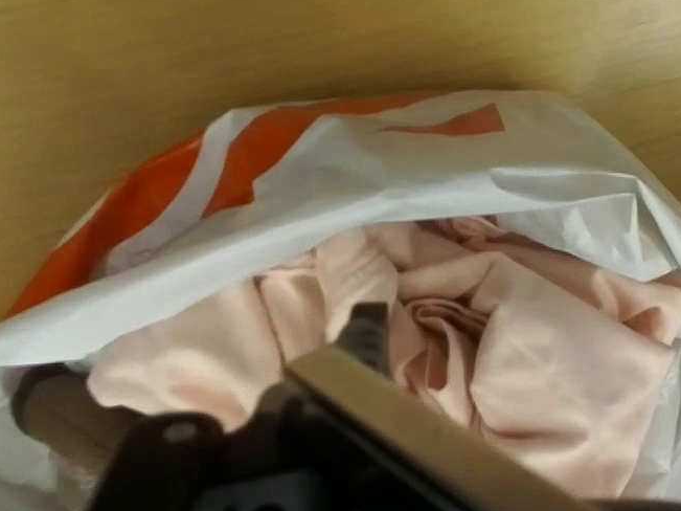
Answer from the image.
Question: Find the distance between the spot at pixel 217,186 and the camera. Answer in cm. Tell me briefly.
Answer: The range from the camera to the spot at pixel 217,186 is 30.5 cm.

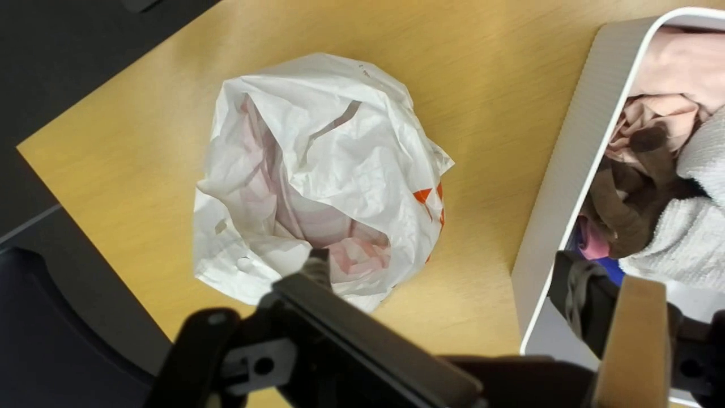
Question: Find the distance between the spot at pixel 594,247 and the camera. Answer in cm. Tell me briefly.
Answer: The range from the camera to the spot at pixel 594,247 is 51.4 cm.

